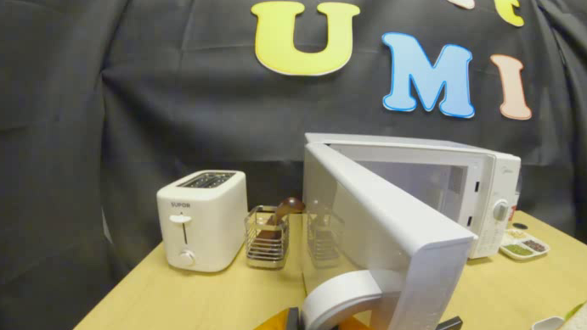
- Quick one: the spot at pixel (486, 300) or the spot at pixel (176, 158), which is farther out from the camera? Return JSON.
- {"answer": "spot at pixel (176, 158)"}
- Give the depth of the spot at pixel (439, 251) relative to the camera. Measure in cm. Return JSON.
- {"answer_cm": 9.7}
- Which is more close to camera, the spot at pixel (372, 242) or the spot at pixel (213, 255)? Return JSON.
- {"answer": "spot at pixel (372, 242)"}
- Estimate the distance from the camera to the spot at pixel (232, 144). Measure in cm. Return JSON.
- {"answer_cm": 78.7}
- How far back from the lens is the spot at pixel (350, 111) in cm? Return JSON.
- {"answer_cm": 81.4}
